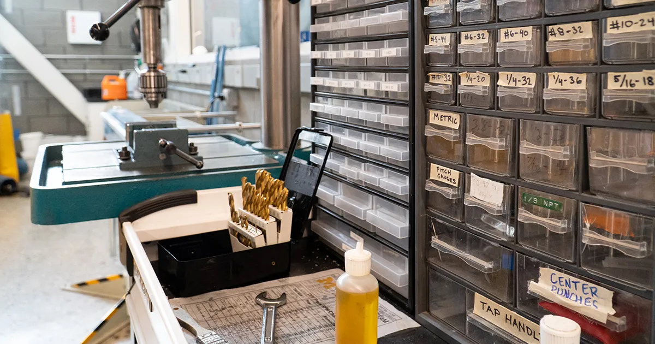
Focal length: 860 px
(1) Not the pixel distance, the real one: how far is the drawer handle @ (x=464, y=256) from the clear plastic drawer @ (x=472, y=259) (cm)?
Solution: 1.6 cm.
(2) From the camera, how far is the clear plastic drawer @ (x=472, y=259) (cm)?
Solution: 95.3 cm.
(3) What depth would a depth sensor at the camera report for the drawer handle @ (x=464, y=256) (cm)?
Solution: 96.8 cm.
